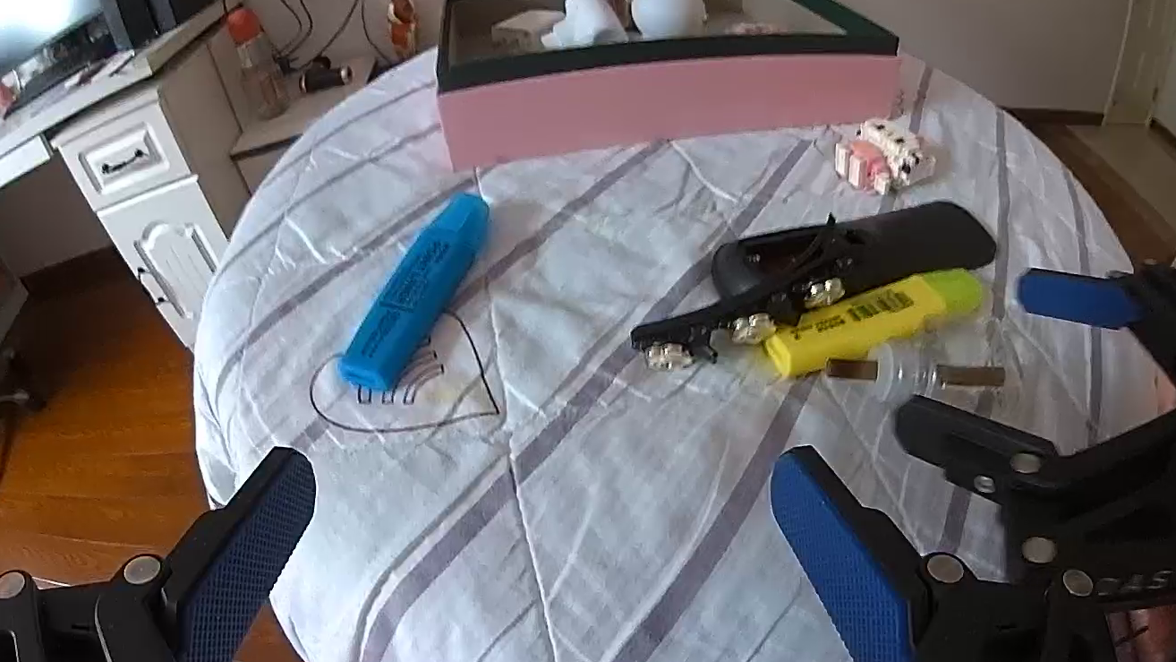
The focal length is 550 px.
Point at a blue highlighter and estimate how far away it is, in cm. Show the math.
Location: (417, 290)
Edges: (389, 277), (444, 312)
Span in pixels = sqrt((444 - 389)^2 + (312 - 277)^2) = 65 px
True span ≈ 2.6 cm
Depth = focal length * true span / span in pixels = 550 * 2.6 / 65 = 22.0 cm
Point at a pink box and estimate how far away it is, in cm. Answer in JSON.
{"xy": [668, 98], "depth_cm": 27.4}
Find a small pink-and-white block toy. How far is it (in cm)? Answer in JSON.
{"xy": [887, 156], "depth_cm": 23.6}
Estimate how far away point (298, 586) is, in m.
0.151
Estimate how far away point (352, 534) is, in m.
0.151
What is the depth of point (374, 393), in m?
0.186
